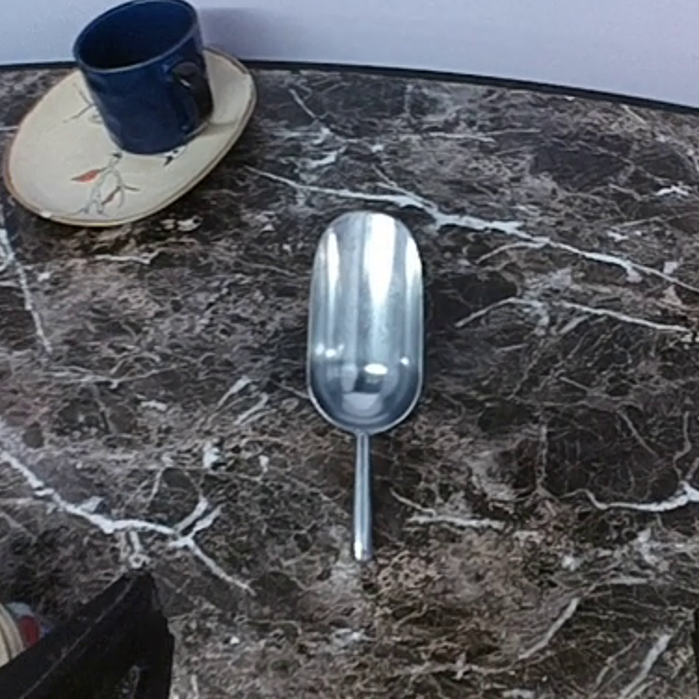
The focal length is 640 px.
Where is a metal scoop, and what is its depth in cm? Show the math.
Pixel: (367, 272)
Edges: (365, 212), (365, 558)
Size in the image = 558 − 212 = 346 px
True size ≈ 17.7 cm
Distance from the camera = focal length × true size / size in the image = 640 × 17.7 / 346 = 32.7 cm
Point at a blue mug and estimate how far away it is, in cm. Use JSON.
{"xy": [140, 38], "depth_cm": 40.9}
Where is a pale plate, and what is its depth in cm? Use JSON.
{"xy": [65, 170], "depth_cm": 42.1}
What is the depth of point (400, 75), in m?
0.503
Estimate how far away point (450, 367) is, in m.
0.361
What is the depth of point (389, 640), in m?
0.277
